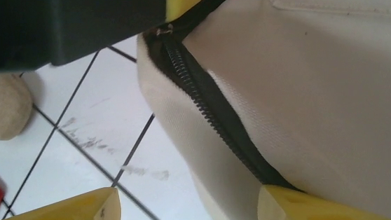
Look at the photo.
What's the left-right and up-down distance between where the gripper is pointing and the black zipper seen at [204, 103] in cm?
0.5 cm to the right / 3.2 cm up.
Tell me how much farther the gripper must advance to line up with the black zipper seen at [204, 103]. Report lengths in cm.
1.0 cm.
